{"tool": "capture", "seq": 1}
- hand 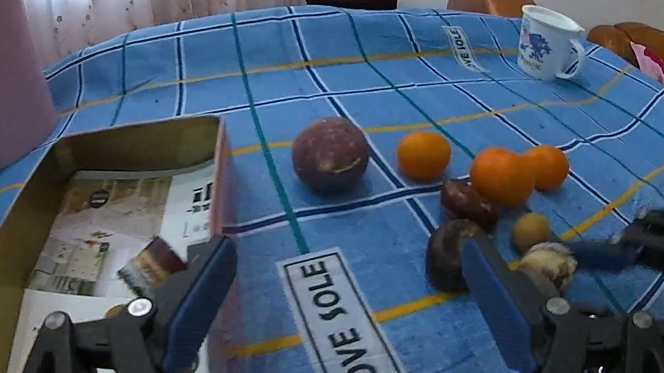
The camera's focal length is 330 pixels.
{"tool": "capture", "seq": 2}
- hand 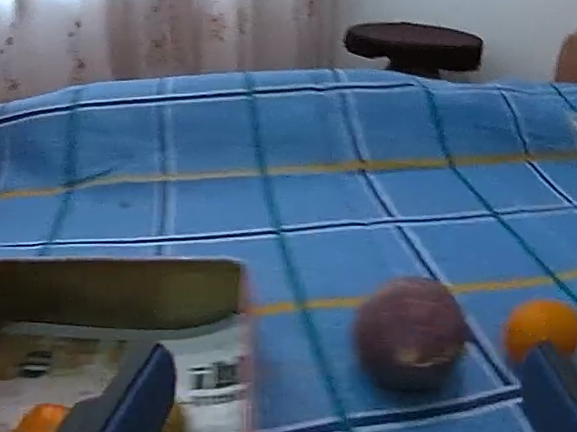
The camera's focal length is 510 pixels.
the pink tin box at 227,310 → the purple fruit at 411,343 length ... 9.0 centimeters
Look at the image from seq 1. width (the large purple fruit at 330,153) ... 5.0 centimeters
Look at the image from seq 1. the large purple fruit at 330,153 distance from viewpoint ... 19.8 centimeters
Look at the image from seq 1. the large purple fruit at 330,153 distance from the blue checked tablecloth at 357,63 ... 24.2 centimeters
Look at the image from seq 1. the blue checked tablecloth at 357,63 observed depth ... 41.0 centimeters
